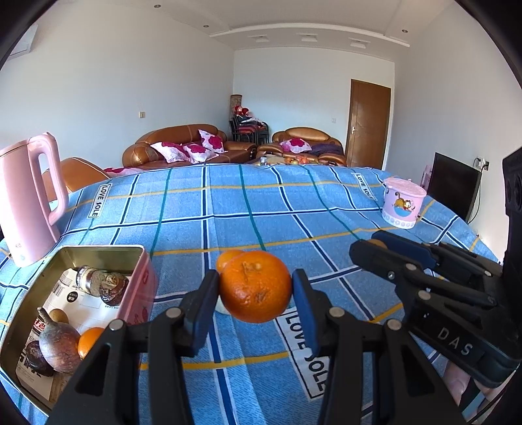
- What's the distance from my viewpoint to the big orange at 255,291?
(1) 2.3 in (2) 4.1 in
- (2)
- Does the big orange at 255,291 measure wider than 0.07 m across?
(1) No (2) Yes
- (1)
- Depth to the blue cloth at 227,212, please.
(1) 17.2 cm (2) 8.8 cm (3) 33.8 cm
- (3)
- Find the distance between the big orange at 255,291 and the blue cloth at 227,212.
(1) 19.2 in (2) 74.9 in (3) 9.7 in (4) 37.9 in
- (3)
